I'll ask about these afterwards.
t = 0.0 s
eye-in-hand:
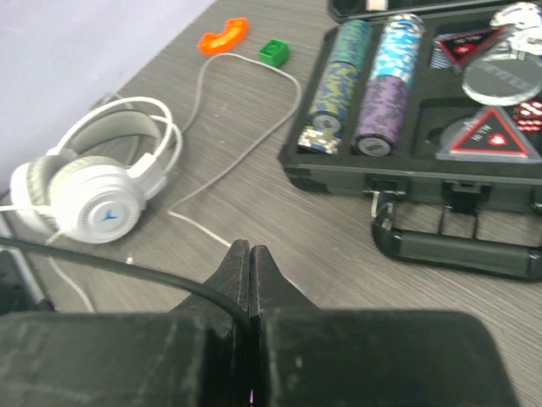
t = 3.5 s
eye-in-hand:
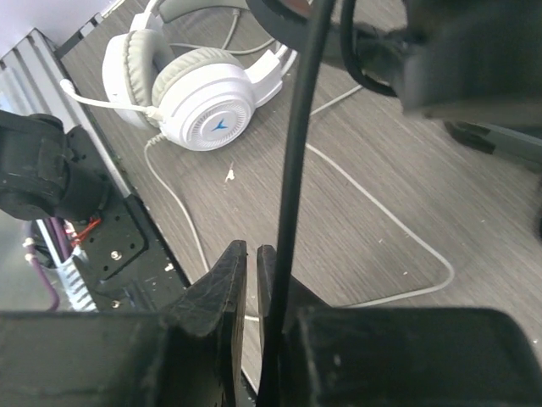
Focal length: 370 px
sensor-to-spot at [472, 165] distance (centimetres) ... 33
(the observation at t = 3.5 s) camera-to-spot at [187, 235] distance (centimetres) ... 39
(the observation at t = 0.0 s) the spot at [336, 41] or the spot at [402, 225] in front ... spot at [402, 225]
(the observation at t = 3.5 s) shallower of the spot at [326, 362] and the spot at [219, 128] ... spot at [326, 362]
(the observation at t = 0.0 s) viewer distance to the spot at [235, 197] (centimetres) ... 42
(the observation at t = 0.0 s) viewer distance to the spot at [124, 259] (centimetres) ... 43
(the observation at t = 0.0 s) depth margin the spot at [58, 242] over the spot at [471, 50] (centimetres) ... 14
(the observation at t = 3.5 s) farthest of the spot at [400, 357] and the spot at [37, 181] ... spot at [37, 181]
